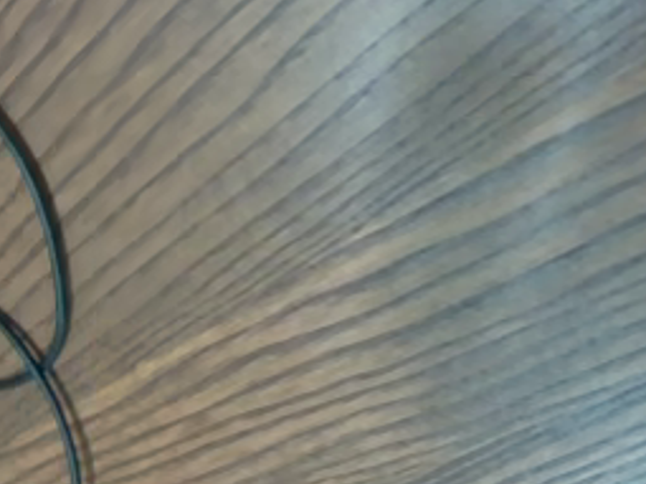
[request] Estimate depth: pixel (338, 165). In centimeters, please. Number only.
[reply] 22.2
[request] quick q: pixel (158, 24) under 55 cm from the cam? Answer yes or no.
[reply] yes
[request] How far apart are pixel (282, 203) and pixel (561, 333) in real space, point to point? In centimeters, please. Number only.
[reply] 8.4
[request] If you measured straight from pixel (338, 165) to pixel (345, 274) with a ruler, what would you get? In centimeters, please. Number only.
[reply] 3.2
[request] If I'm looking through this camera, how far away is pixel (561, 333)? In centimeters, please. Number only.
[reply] 21.7
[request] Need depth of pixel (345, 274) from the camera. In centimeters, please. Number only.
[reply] 23.3
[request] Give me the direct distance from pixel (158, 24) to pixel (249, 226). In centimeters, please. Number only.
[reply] 6.1
